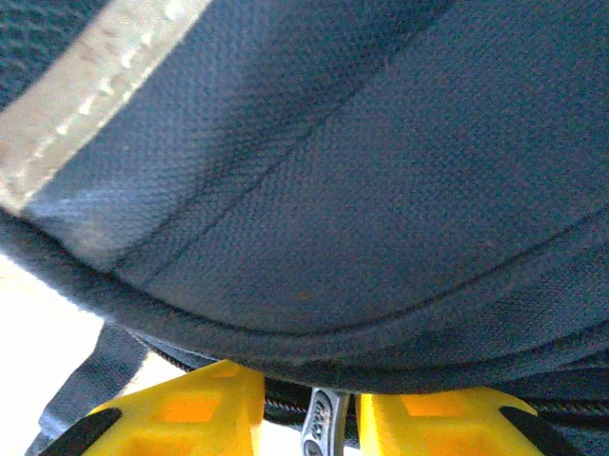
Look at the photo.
Operator: Before approaching the student bag located at (380, 189), how far must I move horizontally and vertically to be lined up?
A) right: 1.1 cm, then up: 5.2 cm
B) right: 1.1 cm, then down: 5.2 cm
Robot: A) right: 1.1 cm, then up: 5.2 cm
Operator: What distance separates the student bag located at (380, 189) from the camera?
A) 9.0 cm
B) 5.9 cm
Robot: B) 5.9 cm
